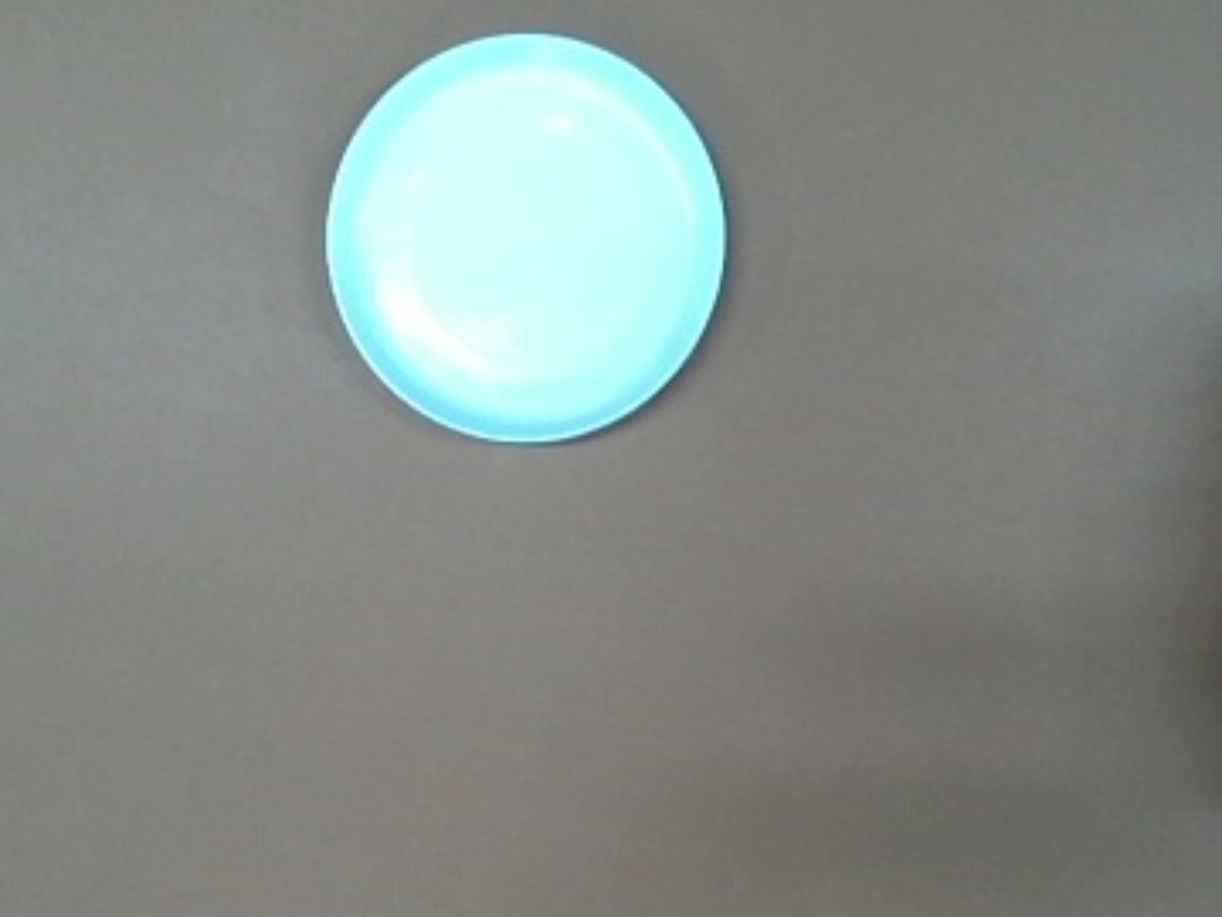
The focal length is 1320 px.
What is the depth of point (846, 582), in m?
0.646
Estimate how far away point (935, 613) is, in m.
0.646
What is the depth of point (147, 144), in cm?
62.9
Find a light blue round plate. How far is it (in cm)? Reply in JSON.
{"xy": [527, 232], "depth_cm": 62.1}
